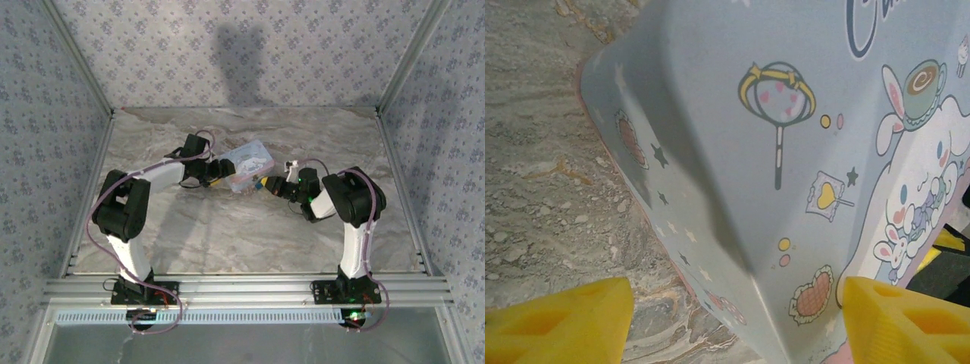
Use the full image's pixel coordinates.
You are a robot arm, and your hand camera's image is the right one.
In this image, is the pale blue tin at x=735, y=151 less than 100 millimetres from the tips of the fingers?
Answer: Yep
